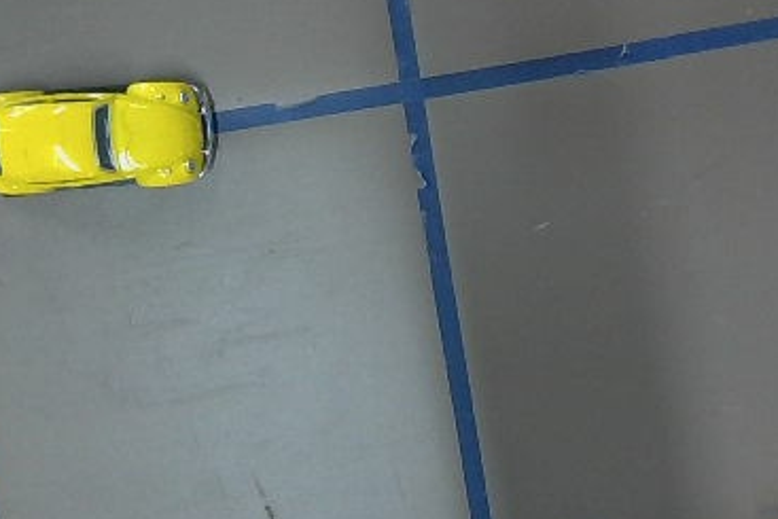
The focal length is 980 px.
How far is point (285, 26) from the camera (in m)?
0.462
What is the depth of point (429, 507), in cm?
49.3
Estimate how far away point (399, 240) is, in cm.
47.6
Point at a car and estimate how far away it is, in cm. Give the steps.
Location: (28, 142)
Edges: (83, 91), (89, 184)
Size in pixels = √((89 - 83)² + (184 - 91)²) = 93 px
Physical size ≈ 4.2 cm
Depth = focal length · physical size / size in pixels = 980 · 4.2 / 93 = 44.3 cm
